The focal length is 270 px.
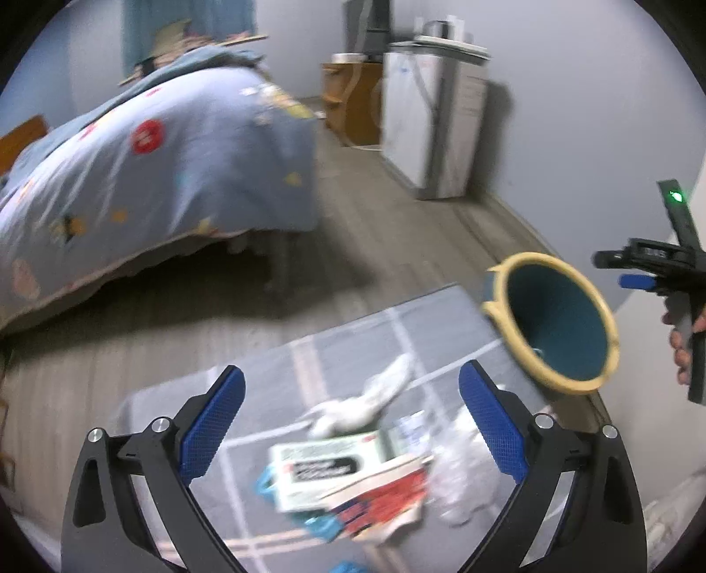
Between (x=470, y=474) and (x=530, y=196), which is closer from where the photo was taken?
(x=470, y=474)

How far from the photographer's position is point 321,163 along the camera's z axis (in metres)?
1.21

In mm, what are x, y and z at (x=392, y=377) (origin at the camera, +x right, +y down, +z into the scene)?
(45, 99, 301)

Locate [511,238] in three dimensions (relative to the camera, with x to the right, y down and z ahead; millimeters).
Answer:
(580, -195, 862)

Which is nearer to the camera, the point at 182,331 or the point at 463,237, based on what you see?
the point at 182,331

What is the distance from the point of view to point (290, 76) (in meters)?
2.14

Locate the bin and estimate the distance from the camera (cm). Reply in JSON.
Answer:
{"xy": [553, 324], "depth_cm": 44.8}

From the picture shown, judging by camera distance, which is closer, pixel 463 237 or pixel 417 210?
pixel 463 237

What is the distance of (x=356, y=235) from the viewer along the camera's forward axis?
83.7 centimetres

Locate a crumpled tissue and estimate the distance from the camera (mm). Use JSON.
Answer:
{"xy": [366, 403], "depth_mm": 262}

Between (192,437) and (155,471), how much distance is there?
19 millimetres

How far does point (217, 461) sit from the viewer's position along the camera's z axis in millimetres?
229

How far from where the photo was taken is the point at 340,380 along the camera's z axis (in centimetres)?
30.2

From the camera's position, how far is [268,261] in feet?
2.49

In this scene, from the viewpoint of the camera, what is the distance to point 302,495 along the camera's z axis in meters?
0.19

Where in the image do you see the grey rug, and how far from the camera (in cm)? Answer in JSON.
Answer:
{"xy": [335, 339], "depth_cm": 33.6}

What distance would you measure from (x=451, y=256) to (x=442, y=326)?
496 millimetres

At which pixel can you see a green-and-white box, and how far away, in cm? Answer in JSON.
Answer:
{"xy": [326, 467], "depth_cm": 21.7}

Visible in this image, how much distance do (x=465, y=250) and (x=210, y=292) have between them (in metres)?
0.78

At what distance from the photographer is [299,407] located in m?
0.28

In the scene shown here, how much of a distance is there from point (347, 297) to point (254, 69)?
83.6 cm
